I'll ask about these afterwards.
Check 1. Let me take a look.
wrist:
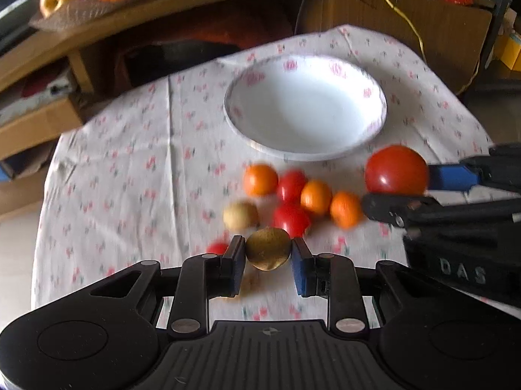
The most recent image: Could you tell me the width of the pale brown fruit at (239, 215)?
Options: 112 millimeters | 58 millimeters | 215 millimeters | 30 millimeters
30 millimeters
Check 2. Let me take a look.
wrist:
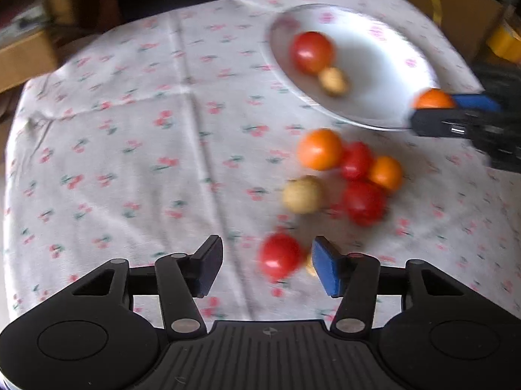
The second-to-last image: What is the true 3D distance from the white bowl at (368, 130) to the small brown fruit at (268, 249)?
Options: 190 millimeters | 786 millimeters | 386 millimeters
190 millimeters
